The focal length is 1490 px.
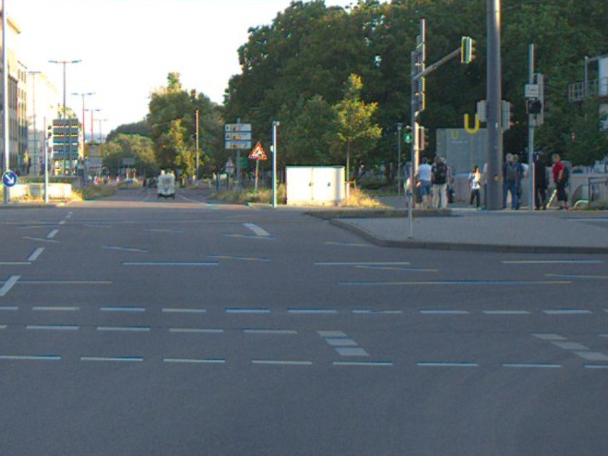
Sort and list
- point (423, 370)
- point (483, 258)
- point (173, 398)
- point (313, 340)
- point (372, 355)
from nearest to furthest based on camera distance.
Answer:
point (173, 398) → point (423, 370) → point (372, 355) → point (313, 340) → point (483, 258)

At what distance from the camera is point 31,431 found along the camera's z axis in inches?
348

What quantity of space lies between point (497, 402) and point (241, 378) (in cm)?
202

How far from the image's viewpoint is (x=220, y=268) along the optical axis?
2189 centimetres

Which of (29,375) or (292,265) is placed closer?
(29,375)

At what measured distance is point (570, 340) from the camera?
14.2 m

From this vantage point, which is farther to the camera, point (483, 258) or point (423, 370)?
point (483, 258)

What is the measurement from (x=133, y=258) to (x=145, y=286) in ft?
17.3

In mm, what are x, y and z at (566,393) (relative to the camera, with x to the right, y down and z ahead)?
(1865, 1126, 10935)

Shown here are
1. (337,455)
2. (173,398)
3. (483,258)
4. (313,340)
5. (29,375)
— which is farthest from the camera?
(483,258)

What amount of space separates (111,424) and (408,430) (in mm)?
1835

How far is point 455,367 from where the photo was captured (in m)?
12.1

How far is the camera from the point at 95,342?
527 inches

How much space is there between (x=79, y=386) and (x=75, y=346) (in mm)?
2224

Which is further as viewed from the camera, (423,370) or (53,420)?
(423,370)

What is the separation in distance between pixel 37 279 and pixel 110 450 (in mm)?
11610

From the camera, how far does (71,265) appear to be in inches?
877

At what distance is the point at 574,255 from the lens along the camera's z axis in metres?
24.1

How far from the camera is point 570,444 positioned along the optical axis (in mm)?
8977

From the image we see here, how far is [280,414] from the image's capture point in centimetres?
976

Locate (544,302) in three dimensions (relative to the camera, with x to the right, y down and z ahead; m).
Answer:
(2.73, 0.80, 17.36)

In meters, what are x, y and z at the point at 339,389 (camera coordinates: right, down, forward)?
(0.26, 1.12, 10.97)

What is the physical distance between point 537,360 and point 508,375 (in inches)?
37.7
